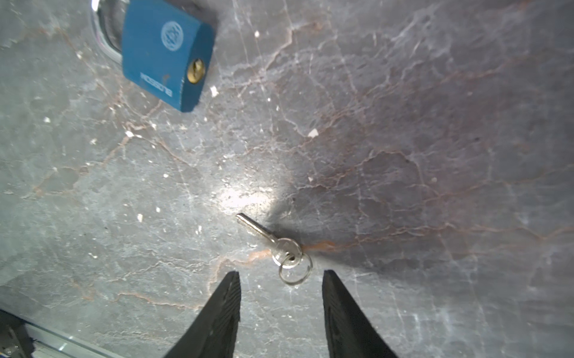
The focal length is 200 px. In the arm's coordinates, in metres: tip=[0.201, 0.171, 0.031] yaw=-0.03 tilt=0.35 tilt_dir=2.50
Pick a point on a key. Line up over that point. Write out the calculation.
Key: pixel (271, 238)
Where the gripper would land: (290, 256)
Error right in the picture ≈ -0.011 m
Error up in the picture ≈ 0.009 m
Picture right, in the arm's axes = (cos(yaw), sin(yaw)) = (cos(-0.03), sin(-0.03)) = (1.000, -0.030)
Picture up, in the arm's axes = (-sin(yaw), cos(yaw)) = (0.030, 1.000)
Move = error right * picture right + error up * picture up = -0.011 * (1.000, -0.030) + 0.009 * (0.030, 1.000) = (-0.011, 0.009) m
New position = tip + move = (0.201, 0.171) + (-0.011, 0.009) = (0.190, 0.180) m
Length of the move = sqrt((-0.011)^2 + 0.009^2) = 0.014 m
Already lined up (within 0.02 m)? 0.014 < 0.02, so yes
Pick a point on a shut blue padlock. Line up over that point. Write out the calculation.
Shut blue padlock: pixel (161, 52)
Where the gripper would land: (290, 256)
Error right in the picture ≈ -0.053 m
Error up in the picture ≈ 0.096 m
Picture right, in the arm's axes = (cos(yaw), sin(yaw)) = (cos(-0.03), sin(-0.03)) = (1.000, -0.030)
Picture up, in the arm's axes = (-sin(yaw), cos(yaw)) = (0.030, 1.000)
Move = error right * picture right + error up * picture up = -0.053 * (1.000, -0.030) + 0.096 * (0.030, 1.000) = (-0.050, 0.098) m
New position = tip + move = (0.201, 0.171) + (-0.050, 0.098) = (0.151, 0.269) m
Length of the move = sqrt((-0.050)^2 + 0.098^2) = 0.110 m
Already lined up (within 0.02 m)? 0.110 >= 0.02, so no
